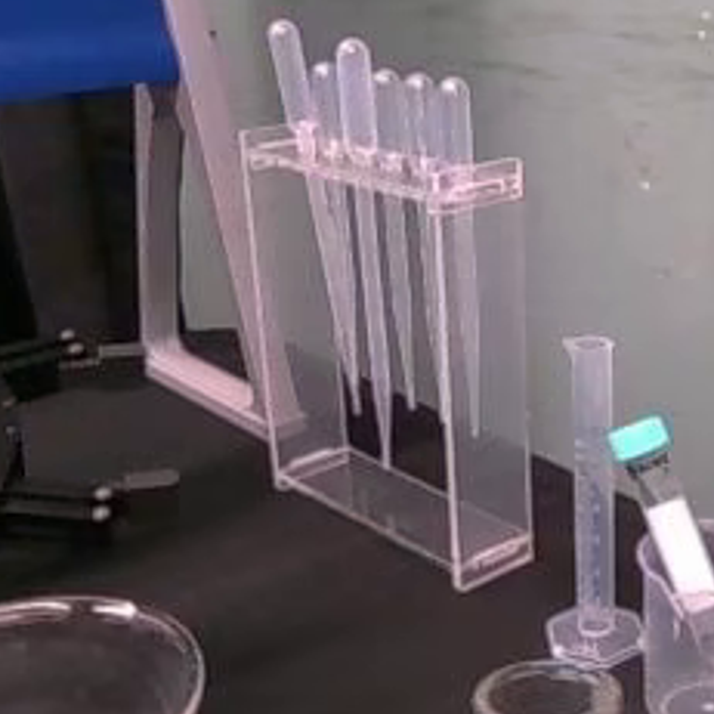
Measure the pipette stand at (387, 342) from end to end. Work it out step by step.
True size ≈ 18.4 cm
Edge pixels: (381, 155), (394, 538)
Apparent size = sqrt((394 - 381)^2 + (538 - 155)^2) = 383 px
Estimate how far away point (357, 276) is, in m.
0.597
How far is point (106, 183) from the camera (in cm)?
93.1
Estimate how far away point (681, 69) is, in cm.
85.6
